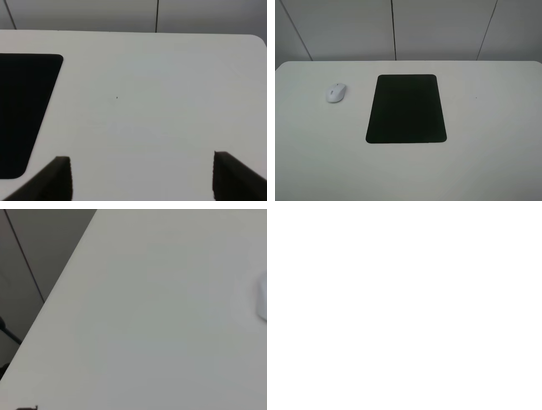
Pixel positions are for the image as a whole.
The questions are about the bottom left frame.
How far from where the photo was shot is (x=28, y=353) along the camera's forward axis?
1.377ft

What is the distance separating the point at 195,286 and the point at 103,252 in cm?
14.0

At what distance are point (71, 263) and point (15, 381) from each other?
0.186 metres

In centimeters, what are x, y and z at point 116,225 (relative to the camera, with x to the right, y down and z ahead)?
(-2.5, -12.4, 56.9)

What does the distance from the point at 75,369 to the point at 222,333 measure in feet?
0.554

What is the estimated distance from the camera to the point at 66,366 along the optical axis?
1.334 feet

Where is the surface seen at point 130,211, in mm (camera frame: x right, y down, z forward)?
(-4, -151, 591)

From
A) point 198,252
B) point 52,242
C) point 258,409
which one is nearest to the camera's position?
point 258,409

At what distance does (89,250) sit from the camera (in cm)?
53.4

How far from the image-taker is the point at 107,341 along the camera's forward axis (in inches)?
16.78

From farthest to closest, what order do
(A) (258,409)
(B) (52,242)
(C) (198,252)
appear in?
1. (B) (52,242)
2. (C) (198,252)
3. (A) (258,409)

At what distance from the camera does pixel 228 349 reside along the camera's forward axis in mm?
411

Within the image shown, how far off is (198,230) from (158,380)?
0.858 ft

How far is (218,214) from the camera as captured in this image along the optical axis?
57.8 cm

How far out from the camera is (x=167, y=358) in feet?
1.333

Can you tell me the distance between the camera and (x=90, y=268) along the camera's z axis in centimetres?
50.9

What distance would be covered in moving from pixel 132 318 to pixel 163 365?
0.076 m

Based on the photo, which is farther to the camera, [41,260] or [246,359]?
[41,260]

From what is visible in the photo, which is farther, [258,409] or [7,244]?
[7,244]

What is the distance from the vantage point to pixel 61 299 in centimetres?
47.2

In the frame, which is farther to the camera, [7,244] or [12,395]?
[7,244]

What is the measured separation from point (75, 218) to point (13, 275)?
0.714 feet

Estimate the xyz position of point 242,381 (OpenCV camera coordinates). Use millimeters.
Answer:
(113, 74, 383)
